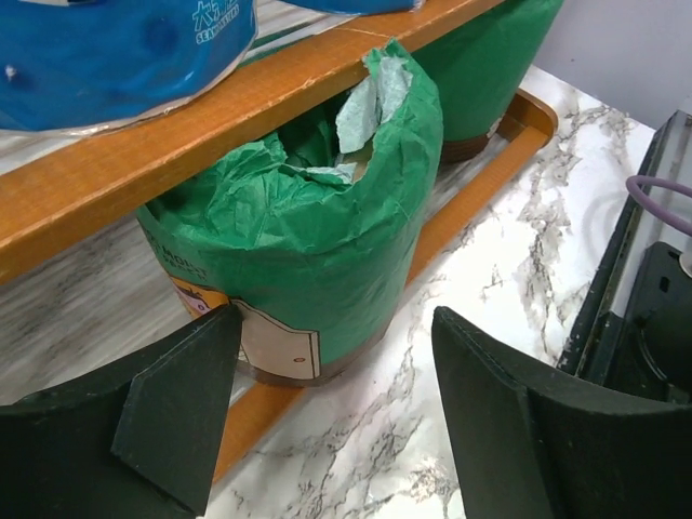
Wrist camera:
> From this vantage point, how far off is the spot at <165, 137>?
About 4.0in.
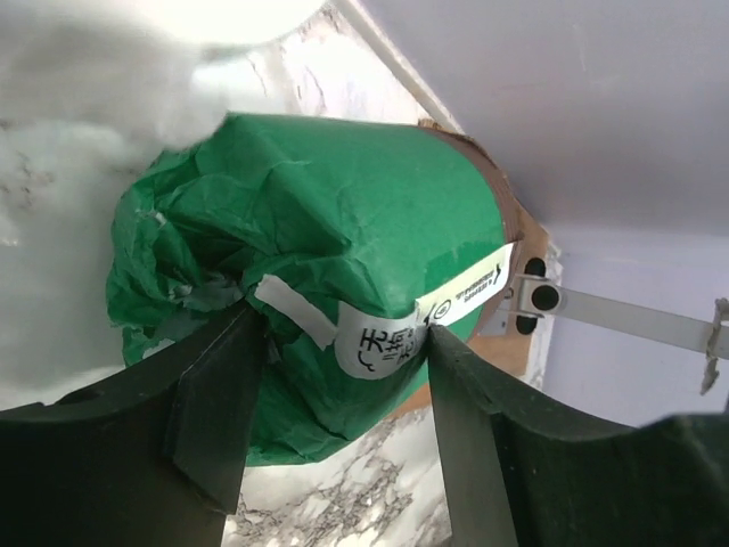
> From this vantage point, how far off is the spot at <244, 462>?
About 4.4in.
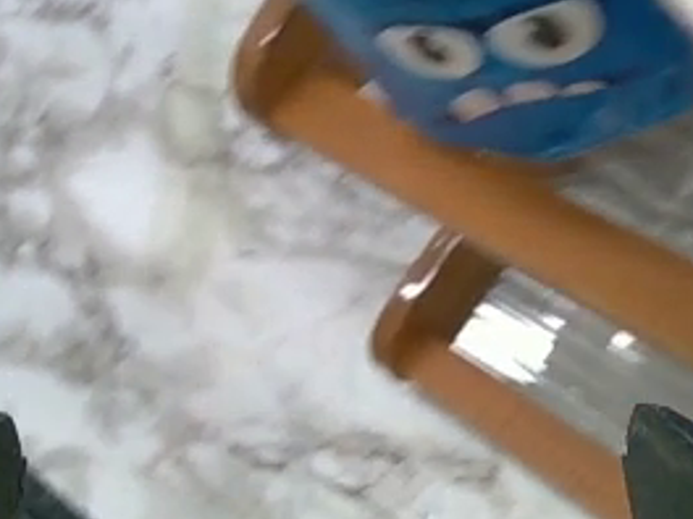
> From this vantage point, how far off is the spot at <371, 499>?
About 16.2in.
